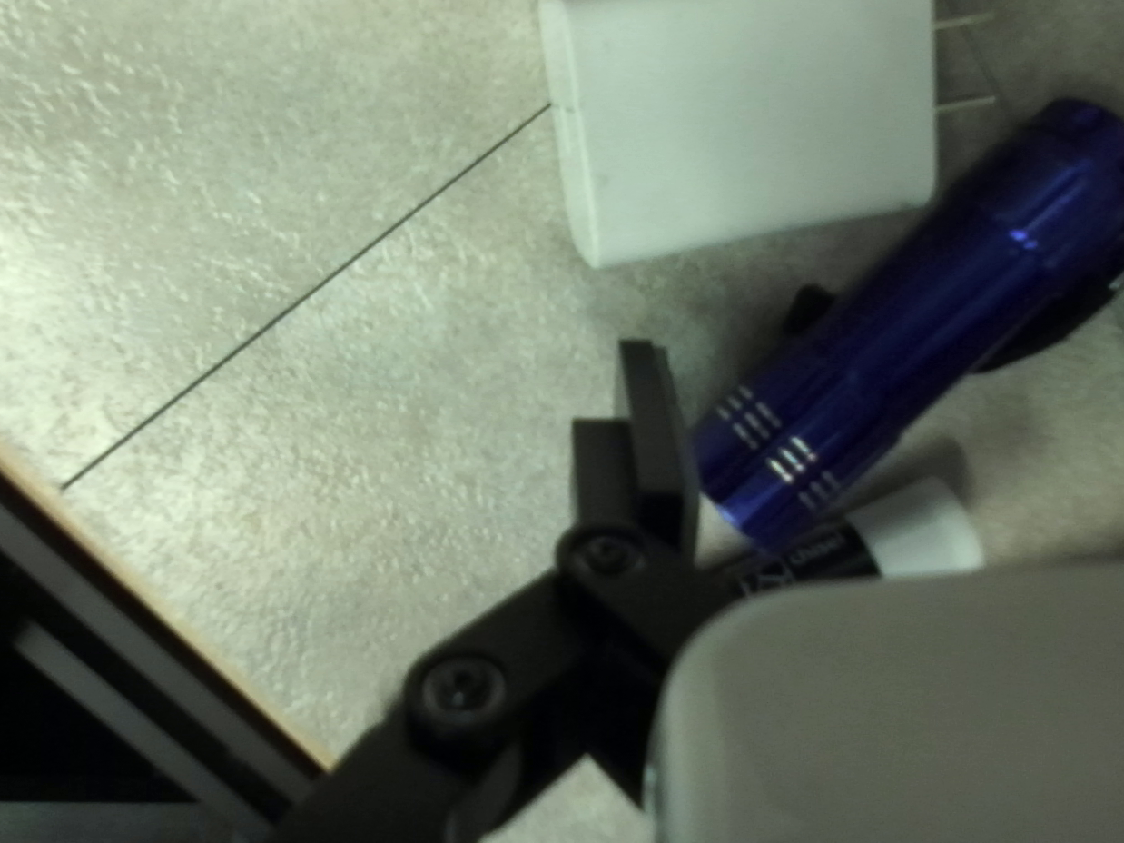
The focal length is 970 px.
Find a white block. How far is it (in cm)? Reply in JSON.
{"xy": [742, 71], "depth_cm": 13.5}
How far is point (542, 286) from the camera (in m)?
0.166
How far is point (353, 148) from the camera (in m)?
0.156
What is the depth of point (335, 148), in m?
0.155
